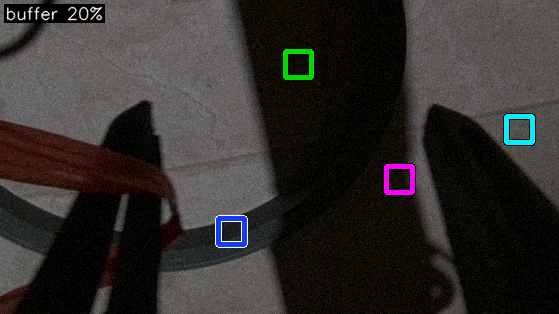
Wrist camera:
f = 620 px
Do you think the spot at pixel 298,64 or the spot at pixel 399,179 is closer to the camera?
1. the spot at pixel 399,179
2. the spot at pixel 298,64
2. the spot at pixel 298,64
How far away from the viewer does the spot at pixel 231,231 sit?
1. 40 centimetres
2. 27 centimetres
1. 40 centimetres
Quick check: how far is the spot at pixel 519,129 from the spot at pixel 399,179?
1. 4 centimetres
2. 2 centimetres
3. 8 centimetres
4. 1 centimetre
3. 8 centimetres
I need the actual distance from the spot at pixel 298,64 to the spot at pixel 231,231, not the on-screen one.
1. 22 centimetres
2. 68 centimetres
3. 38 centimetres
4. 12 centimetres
4. 12 centimetres
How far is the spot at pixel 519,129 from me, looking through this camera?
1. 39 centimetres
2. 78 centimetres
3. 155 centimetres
1. 39 centimetres
